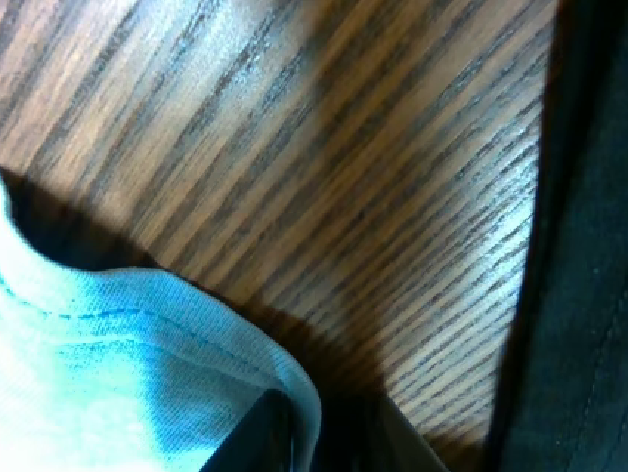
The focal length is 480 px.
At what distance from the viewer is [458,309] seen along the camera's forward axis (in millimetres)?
84

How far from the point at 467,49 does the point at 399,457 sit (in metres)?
0.056

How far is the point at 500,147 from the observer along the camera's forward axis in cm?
6.9

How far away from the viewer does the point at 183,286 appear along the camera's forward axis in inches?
3.28

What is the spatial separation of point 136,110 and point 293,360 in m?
0.050

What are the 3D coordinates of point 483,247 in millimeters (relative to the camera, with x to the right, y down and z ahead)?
(28, 2, 78)

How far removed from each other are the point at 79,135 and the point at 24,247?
21mm

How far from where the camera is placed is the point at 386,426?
0.247ft

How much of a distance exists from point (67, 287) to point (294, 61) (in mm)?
53

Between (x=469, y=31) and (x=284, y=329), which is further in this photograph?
(x=284, y=329)

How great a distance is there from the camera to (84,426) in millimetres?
97

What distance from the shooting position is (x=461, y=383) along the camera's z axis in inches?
3.62

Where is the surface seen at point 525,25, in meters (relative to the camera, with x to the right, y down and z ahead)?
(0.027, -0.027, 0.062)

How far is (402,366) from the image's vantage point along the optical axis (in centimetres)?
9.1

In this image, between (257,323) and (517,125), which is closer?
(517,125)

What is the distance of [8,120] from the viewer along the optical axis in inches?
2.86

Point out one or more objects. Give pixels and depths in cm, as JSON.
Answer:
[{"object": "stitched hem", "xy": [76, 317], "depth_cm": 8.3}]
